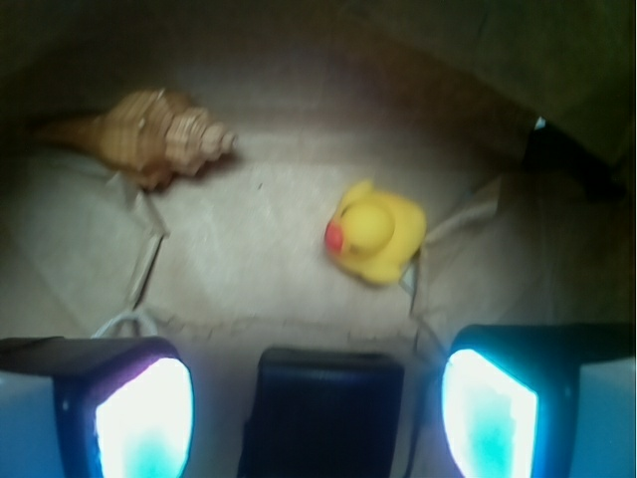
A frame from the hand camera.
From the lens, pixel (595, 208) is about 11.1 cm away.
Between pixel (408, 119) and pixel (173, 27), the object deeper in the scene is pixel (408, 119).
From the lens, pixel (296, 171) is about 13.7 cm away.
From where the picture was taken, pixel (392, 387) is about 10.5 cm away.
Pixel (412, 440) appears at a camera distance of 12.3 cm.
